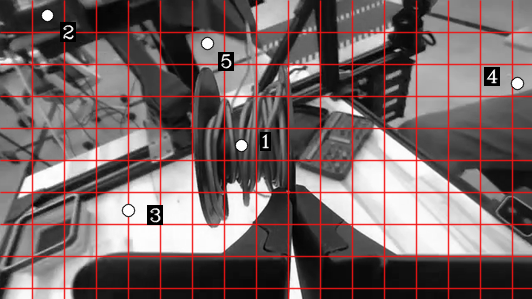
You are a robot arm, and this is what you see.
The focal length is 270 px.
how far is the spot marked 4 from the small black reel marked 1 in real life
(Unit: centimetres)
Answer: Roughly 220.9 cm.
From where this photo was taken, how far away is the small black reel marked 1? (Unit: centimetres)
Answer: The small black reel marked 1 sits about 11.1 cm away.
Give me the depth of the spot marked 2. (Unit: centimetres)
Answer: Estimated at 69.7 cm.
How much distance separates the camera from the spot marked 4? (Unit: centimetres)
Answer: I'd say 163.7 cm.
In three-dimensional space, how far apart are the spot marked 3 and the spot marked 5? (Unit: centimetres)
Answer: Roughly 307.9 cm in a straight line.
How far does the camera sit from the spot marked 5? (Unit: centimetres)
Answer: Its depth is about 321.4 cm.
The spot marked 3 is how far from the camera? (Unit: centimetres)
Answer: 52.3 cm or so.
